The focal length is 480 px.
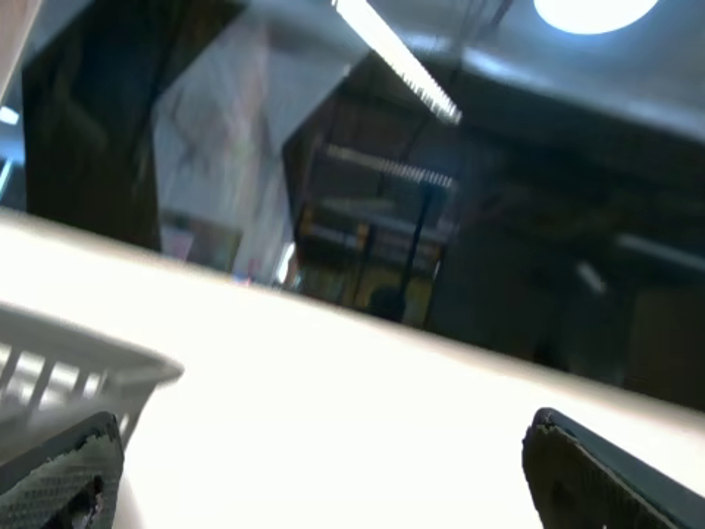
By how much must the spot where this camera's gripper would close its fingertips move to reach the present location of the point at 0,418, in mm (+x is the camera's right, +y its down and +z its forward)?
(-132, 27, 83)

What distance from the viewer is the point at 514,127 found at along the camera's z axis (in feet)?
2.984

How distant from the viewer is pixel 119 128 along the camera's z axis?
2.852 ft

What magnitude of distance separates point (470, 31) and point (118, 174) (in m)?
0.725

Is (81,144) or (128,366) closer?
(128,366)

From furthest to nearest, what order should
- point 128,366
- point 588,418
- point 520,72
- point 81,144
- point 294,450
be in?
point 520,72 → point 81,144 → point 588,418 → point 294,450 → point 128,366

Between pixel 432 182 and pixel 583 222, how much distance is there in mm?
273

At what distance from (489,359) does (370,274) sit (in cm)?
23.1

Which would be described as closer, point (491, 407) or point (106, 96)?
point (491, 407)

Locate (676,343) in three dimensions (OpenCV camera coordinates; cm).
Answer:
(52.6, 12.8, 80.6)

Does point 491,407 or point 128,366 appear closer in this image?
point 128,366

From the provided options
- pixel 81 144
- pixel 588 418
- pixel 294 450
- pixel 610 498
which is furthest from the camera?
pixel 81 144

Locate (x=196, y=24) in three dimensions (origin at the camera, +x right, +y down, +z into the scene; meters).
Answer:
(-0.307, -0.470, 0.912)

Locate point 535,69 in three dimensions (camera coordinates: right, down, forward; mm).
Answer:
(347, -372, 930)

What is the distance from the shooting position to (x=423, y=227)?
2.866ft

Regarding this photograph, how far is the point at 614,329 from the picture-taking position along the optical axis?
0.802 metres

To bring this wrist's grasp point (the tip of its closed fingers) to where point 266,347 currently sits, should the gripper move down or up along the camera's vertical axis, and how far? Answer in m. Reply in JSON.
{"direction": "down", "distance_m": 0.078}

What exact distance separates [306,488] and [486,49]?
0.840 metres

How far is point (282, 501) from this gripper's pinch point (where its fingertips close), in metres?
0.593

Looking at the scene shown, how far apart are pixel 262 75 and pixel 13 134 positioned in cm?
43.8

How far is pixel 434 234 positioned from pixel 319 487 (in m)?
0.466

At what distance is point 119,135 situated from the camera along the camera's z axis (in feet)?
2.844

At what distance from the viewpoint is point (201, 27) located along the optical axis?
2.994ft

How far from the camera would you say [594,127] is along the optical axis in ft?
3.009

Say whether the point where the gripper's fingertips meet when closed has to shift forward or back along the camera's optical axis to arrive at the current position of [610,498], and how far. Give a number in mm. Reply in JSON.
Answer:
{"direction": "back", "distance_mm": 24}

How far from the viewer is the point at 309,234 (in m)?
0.861

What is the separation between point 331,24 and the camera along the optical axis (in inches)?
36.87
